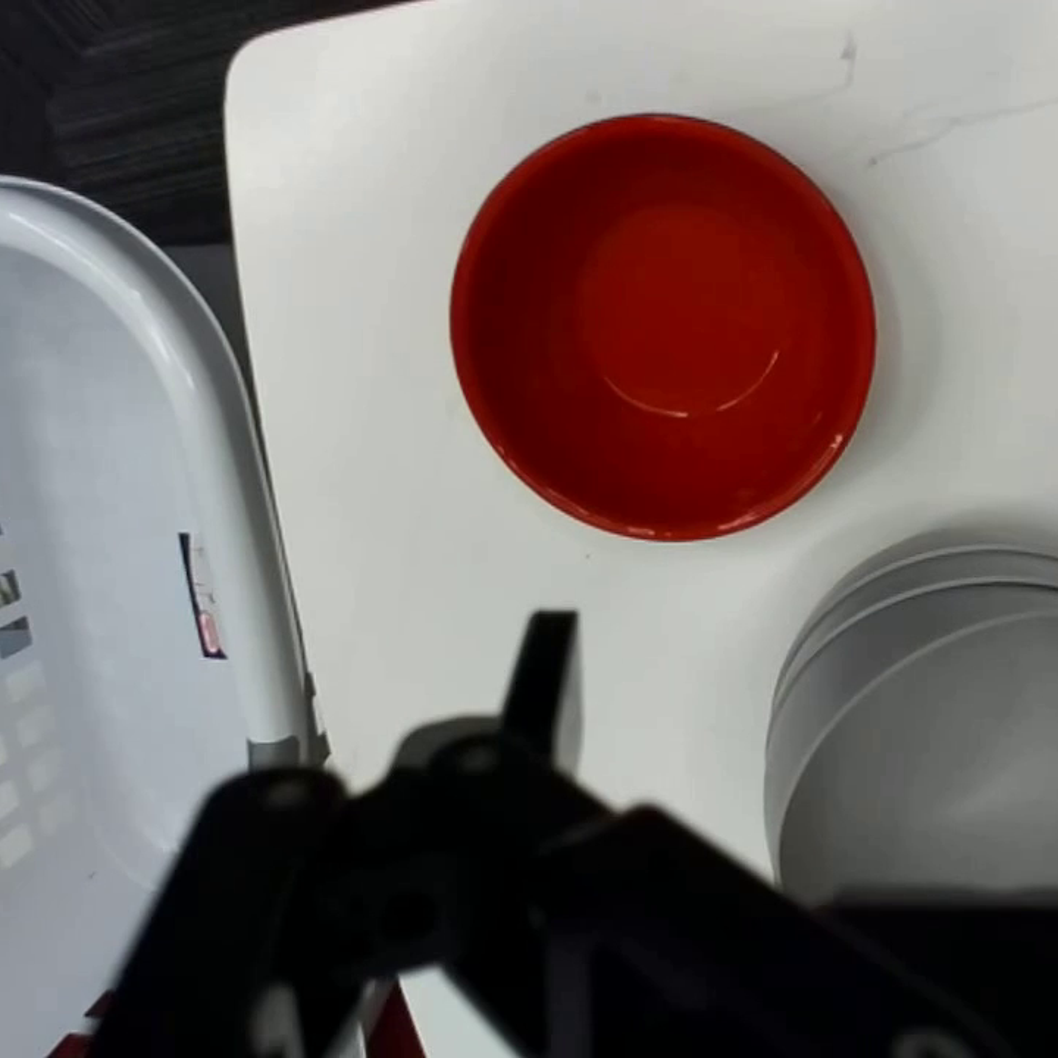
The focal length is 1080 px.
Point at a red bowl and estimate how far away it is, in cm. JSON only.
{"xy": [664, 332], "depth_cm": 45.9}
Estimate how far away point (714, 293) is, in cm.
44.8
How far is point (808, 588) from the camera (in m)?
0.49
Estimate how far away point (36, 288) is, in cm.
85.2
